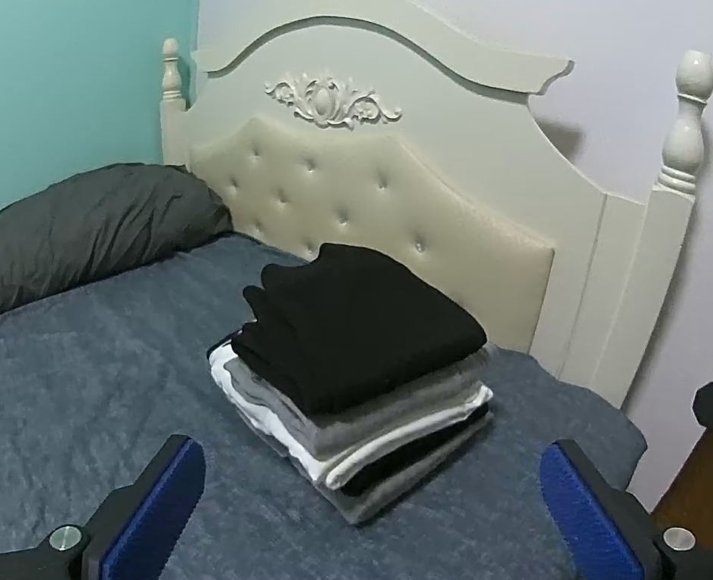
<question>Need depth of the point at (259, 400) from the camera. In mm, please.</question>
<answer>536</answer>
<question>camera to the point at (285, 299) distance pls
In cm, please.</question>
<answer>52</answer>
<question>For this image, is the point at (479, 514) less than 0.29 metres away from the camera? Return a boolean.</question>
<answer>false</answer>
